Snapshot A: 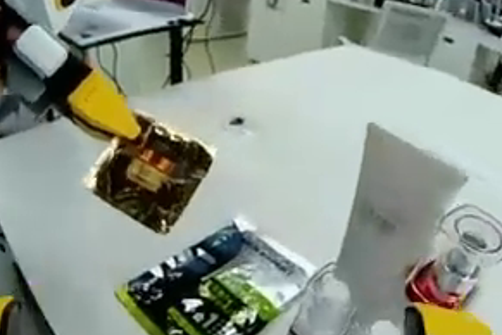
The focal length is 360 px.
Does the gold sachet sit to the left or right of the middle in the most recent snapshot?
left
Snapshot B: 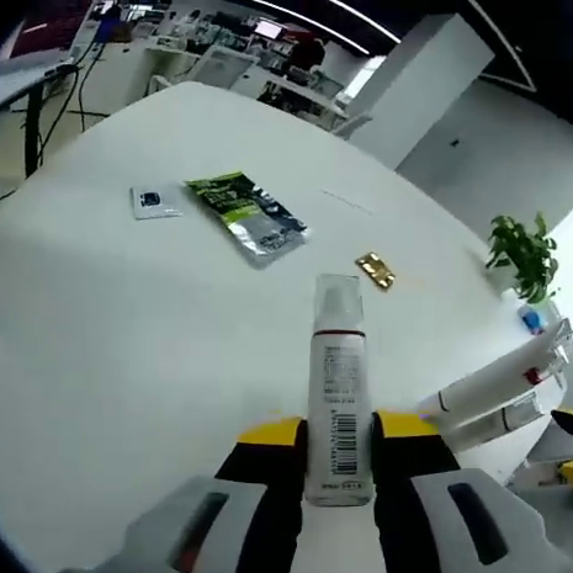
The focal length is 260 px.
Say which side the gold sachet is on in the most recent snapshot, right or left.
right
